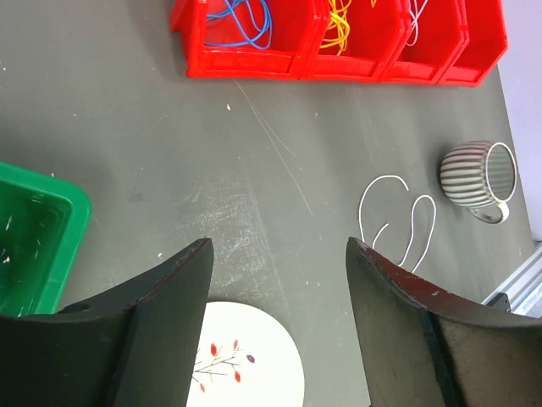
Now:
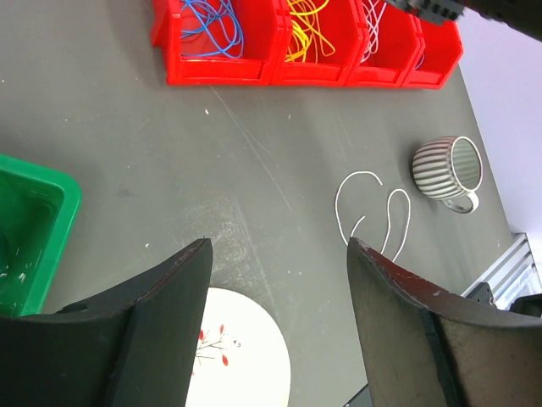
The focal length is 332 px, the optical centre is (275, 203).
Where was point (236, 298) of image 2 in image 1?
[251, 311]
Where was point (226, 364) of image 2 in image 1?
[239, 380]
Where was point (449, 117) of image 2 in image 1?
[481, 117]
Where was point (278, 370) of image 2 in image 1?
[291, 387]
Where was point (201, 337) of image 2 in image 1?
[214, 353]
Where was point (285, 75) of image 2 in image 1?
[317, 70]
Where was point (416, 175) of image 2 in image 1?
[444, 181]
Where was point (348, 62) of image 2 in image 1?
[385, 56]
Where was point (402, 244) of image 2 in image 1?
[424, 254]
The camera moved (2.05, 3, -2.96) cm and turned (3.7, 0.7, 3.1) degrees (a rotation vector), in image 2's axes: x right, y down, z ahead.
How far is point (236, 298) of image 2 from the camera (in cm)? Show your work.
Match in image 1: (251, 311)
Lens distortion: small
With the camera's turn undone = (251, 311) rotated by (-3.7, -0.7, -3.1) degrees = (253, 337)
Parallax in y = 337 − 298 = 39 px
Pixels from centre = 337 − 203 = 134 px
Depth = (focal length × move down − pixels from centre × move ahead) ÷ parallax = (332 × 3 − 134 × (-2.96)) ÷ 39 = (996 − (-396.64)) ÷ 39 = 1392.64 ÷ 39 = 35.7 cm
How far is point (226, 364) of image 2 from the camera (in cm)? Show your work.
Match in image 1: (239, 380)
Lens distortion: small
With the camera's turn undone = (239, 380) rotated by (-3.7, -0.7, -3.1) degrees = (244, 411)
Parallax in y = 411 − 364 = 47 px
Pixels from centre = 411 − 203 = 208 px
Depth = (focal length × move down − pixels from centre × move ahead) ÷ parallax = (332 × 3 − 208 × (-2.96)) ÷ 47 = (996 − (-615.68)) ÷ 47 = 1611.68 ÷ 47 = 34.3 cm
